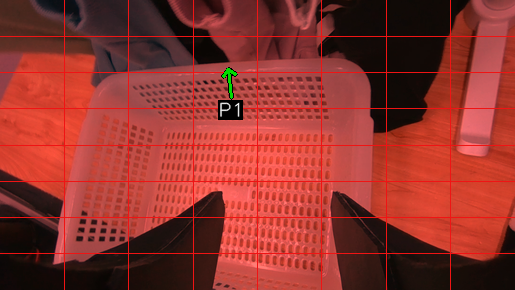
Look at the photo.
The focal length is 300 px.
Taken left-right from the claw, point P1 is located 0.053 m left.
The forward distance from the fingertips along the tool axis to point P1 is 0.207 m.
